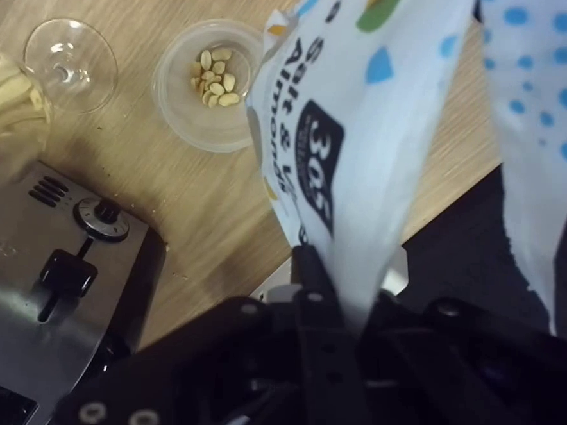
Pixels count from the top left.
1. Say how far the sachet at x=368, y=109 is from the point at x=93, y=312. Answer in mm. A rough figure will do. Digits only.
267
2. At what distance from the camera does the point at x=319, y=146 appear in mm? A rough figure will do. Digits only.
138
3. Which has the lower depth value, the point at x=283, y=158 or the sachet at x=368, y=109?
sachet at x=368, y=109
